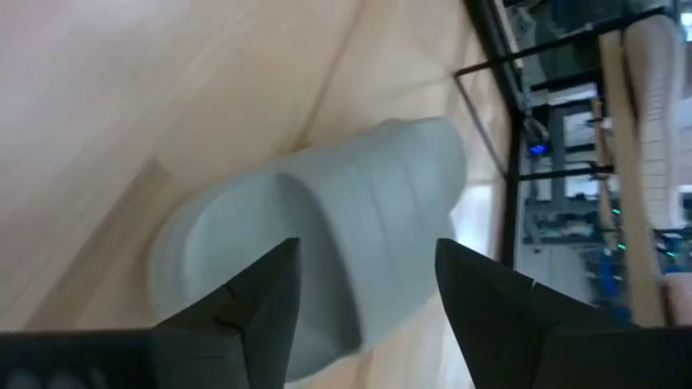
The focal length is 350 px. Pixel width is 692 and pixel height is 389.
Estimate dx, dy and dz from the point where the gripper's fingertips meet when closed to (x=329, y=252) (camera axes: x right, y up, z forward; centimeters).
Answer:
(-1.7, -0.7, 3.8)

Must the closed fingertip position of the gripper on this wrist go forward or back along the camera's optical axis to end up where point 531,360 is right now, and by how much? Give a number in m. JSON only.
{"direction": "back", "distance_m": 0.045}

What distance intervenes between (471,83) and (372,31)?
218 mm

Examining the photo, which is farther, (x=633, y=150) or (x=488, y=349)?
(x=633, y=150)

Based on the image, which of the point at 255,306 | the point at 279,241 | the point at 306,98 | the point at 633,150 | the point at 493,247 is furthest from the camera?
the point at 493,247

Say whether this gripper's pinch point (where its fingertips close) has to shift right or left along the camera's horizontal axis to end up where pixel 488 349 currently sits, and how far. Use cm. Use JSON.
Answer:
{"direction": "right", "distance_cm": 2.2}

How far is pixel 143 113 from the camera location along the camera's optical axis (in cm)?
13.6

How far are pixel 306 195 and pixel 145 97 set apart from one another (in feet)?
0.24

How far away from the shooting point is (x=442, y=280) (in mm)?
102

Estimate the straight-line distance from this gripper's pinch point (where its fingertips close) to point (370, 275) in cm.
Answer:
4.5

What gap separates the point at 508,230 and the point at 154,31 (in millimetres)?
461

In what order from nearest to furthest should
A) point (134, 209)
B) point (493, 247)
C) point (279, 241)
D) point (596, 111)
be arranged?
point (134, 209) < point (279, 241) < point (493, 247) < point (596, 111)

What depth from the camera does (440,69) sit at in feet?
1.21

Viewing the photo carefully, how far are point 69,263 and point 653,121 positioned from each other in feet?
1.06

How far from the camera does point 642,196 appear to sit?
217mm

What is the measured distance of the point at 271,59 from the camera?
19.0 centimetres

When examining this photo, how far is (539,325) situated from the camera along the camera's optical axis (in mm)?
62

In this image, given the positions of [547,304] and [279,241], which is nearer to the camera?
[547,304]

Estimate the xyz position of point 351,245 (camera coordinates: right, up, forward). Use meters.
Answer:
(0.003, -0.022, 0.143)

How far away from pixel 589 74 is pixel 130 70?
4185 millimetres

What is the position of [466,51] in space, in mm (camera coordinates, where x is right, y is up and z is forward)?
(152, 175, 438)

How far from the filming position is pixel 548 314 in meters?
0.06

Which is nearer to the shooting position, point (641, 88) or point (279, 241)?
point (279, 241)

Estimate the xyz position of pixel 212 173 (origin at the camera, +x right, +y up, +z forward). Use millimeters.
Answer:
(-58, 8, 156)

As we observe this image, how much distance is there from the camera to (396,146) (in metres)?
0.17

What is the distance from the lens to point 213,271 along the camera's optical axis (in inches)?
5.34

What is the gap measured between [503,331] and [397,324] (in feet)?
0.34
